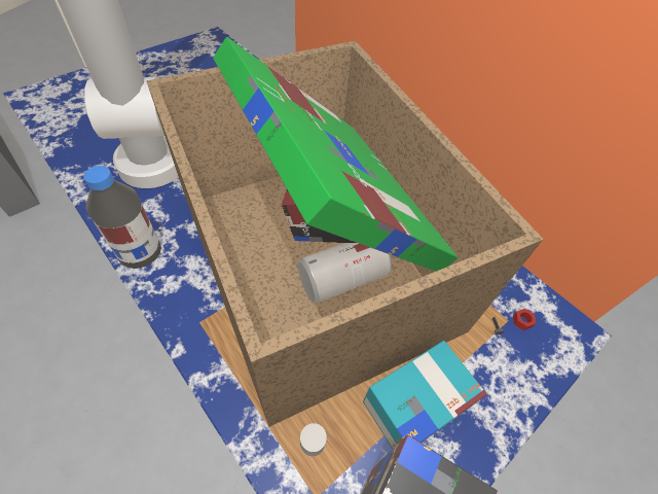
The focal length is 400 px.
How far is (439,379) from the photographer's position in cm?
46.9

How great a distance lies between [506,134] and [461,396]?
0.602 m

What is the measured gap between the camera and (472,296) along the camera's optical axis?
17.45 inches

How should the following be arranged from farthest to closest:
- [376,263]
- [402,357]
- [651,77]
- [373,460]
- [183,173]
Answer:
[651,77] > [376,263] > [402,357] > [373,460] > [183,173]

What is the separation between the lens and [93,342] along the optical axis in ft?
3.996

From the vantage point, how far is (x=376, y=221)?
32.5 centimetres

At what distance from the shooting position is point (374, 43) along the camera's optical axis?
100.0cm

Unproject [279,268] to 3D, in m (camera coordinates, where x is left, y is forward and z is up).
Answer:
(0.076, 0.616, -0.032)

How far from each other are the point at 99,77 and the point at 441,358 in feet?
1.924

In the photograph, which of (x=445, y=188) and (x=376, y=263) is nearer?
(x=445, y=188)

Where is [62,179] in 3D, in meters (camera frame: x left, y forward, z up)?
(0.463, 0.701, 0.117)

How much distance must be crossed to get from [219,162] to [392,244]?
15.37 inches

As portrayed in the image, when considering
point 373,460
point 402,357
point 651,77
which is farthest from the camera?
point 651,77

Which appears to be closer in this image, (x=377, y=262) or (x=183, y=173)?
(x=183, y=173)

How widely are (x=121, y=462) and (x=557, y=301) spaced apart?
108.4 centimetres

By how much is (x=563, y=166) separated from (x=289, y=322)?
614 mm

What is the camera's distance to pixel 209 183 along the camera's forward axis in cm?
67.2

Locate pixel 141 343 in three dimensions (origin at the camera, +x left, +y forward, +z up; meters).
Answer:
(0.568, 1.225, -0.291)

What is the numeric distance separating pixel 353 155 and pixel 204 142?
0.277 m

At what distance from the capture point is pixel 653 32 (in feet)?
1.907

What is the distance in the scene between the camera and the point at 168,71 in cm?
90.9

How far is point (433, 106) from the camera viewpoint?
0.957 meters

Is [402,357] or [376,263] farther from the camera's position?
[376,263]
